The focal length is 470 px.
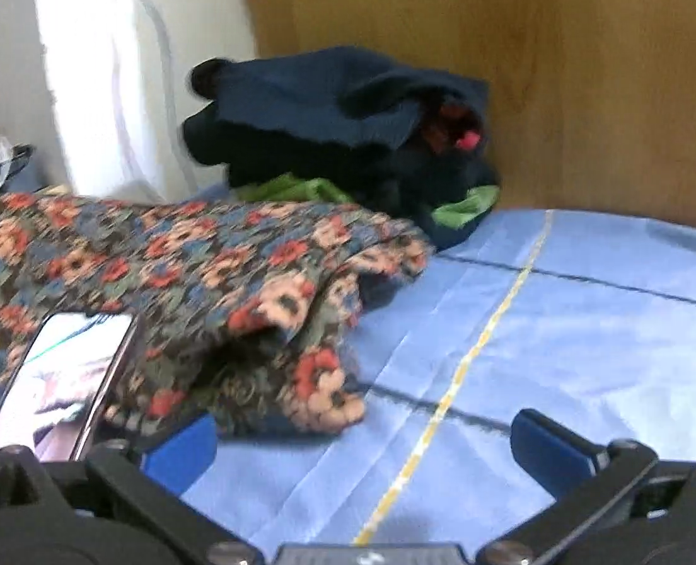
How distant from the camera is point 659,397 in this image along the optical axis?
0.197 metres

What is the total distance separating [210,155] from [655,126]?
0.378 m

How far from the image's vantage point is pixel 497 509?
162 mm

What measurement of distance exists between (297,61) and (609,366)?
33.8 centimetres

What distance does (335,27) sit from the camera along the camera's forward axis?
1.425ft

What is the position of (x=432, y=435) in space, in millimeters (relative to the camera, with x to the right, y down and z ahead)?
(37, 68, 200)

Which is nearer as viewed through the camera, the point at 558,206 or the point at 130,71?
the point at 558,206

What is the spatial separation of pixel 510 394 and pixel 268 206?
0.662 feet

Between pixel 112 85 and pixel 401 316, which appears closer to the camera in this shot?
pixel 401 316

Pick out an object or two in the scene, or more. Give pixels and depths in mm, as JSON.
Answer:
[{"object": "phone", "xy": [56, 383], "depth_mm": 207}, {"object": "flowered garment", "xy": [182, 288], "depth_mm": 245}, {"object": "blue bedsheet", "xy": [611, 326], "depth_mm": 255}]

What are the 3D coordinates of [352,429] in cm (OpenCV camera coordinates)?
(0.2, 6.7, 20.9)

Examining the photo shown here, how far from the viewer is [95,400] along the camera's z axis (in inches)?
7.89

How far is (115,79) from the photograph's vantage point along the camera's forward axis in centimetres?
50.7

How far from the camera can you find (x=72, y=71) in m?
0.455

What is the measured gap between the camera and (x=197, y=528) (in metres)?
0.065

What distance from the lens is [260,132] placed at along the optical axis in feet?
1.092

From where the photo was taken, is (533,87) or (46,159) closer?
(533,87)

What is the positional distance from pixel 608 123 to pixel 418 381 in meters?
0.298
